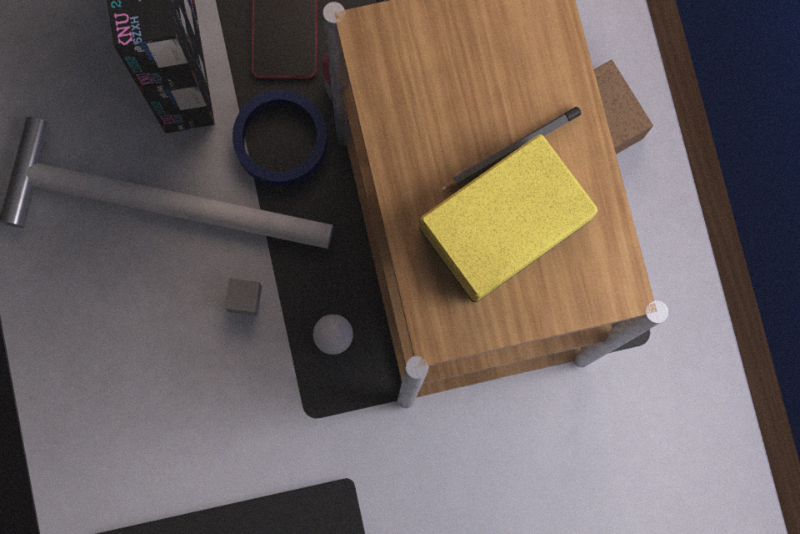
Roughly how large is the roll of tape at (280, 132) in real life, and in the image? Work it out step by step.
Physical span ≈ 10.0 cm
Edges: (280, 90), (280, 186)
Apparent span = 186 − 90 = 96 px
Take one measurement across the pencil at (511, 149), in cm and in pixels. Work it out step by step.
Physical span ≈ 11.9 cm
Edges: (443, 189), (579, 110)
Apparent span = √((579 − 443)² + (189 − 110)²) = 157 px
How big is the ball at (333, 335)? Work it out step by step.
Physical span ≈ 3.9 cm
Edges: (333, 314), (333, 354)
Apparent span = 354 − 314 = 40 px
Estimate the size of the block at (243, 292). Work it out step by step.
Physical span ≈ 3.2 cm
Edges: (241, 313), (245, 280)
Apparent span = √((245 − 241)² + (313 − 280)²) = 33 px
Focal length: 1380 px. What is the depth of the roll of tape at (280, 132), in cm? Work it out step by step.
Distance = focal length × physical span / apparent span = 1380 × 10.0 / 96 = 143.8 cm
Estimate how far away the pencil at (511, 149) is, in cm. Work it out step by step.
Distance = focal length × physical span / apparent span = 1380 × 11.9 / 157 = 104.6 cm
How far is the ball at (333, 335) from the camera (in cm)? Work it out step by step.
Distance = focal length × physical span / apparent span = 1380 × 3.9 / 40 = 134.6 cm
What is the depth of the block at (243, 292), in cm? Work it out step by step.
Distance = focal length × physical span / apparent span = 1380 × 3.2 / 33 = 133.8 cm
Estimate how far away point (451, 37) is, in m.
1.05
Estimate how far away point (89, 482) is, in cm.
136.7
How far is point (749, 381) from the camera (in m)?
2.01
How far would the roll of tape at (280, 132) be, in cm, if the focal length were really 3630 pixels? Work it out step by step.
Distance = focal length × physical span / apparent span = 3630 × 10.0 / 96 = 378.1 cm
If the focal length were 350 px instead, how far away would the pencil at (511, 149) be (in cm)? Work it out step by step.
Distance = focal length × physical span / apparent span = 350 × 11.9 / 157 = 26.5 cm
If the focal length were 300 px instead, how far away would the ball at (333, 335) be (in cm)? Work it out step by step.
Distance = focal length × physical span / apparent span = 300 × 3.9 / 40 = 29.2 cm
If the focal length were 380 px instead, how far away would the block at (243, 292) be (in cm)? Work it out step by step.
Distance = focal length × physical span / apparent span = 380 × 3.2 / 33 = 36.8 cm
